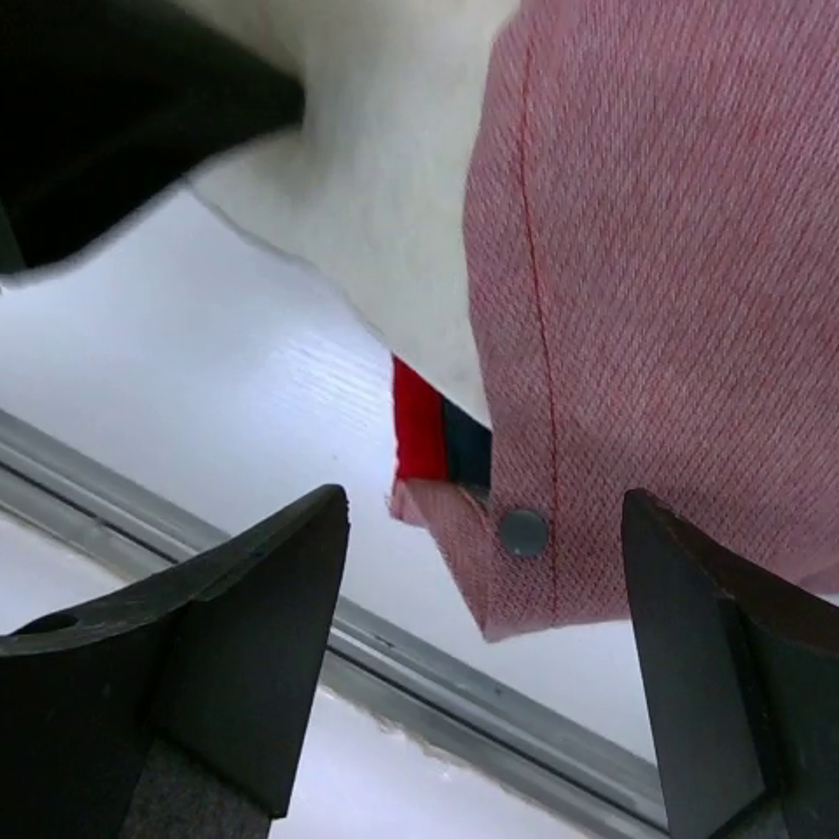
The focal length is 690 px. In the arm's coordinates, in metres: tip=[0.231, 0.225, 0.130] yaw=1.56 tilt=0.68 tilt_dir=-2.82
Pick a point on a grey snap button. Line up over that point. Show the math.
Grey snap button: pixel (523, 530)
Where the gripper would land: (496, 471)
Error right in the image ≈ 0.007 m
Error up in the image ≈ -0.014 m
Image right, in the arm's axes = (cos(yaw), sin(yaw)) = (cos(1.56), sin(1.56)) = (0.011, 1.000)
Image up, in the arm's axes = (-sin(yaw), cos(yaw)) = (-1.000, 0.011)
Move = error right · image right + error up · image up = 0.007 · (0.011, 1.000) + (-0.014) · (-1.000, 0.011) = (0.014, 0.007) m
Target = tip + move = (0.231, 0.225) + (0.014, 0.007) = (0.245, 0.232) m
Length of the move = √(0.014² + 0.007²) = 0.016 m
Lined up before the move (within 0.02 m)? 0.016 < 0.02, so yes
